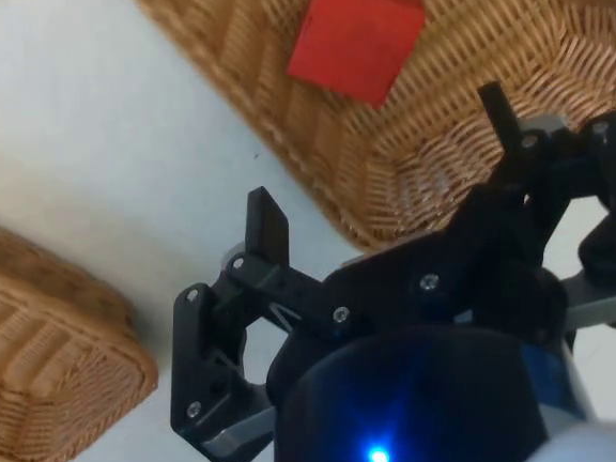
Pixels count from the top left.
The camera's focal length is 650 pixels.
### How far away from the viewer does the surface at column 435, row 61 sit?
0.362 metres

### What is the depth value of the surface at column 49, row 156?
0.415 metres

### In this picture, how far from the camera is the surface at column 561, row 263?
0.476 metres

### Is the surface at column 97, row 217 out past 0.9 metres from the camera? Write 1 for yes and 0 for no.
0

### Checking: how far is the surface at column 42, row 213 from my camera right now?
0.443 metres

